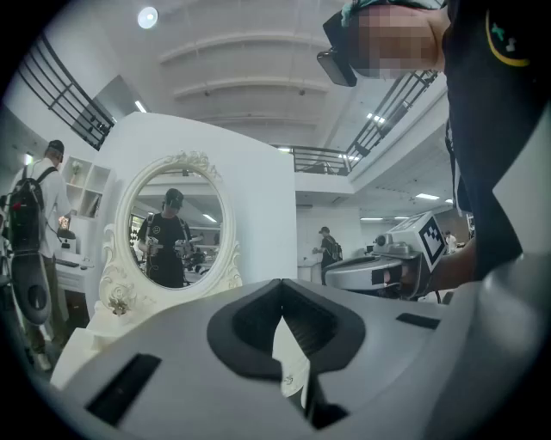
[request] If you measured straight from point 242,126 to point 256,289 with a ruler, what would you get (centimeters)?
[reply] approx. 414.9 centimeters
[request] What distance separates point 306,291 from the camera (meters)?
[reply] approx. 0.079 meters
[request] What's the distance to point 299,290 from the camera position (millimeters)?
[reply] approx. 84 millimeters
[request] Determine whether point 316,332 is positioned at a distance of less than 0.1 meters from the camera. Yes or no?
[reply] yes
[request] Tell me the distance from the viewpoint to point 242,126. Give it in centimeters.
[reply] approx. 314.5 centimeters
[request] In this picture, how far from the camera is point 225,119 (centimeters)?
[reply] approx. 286.5 centimeters
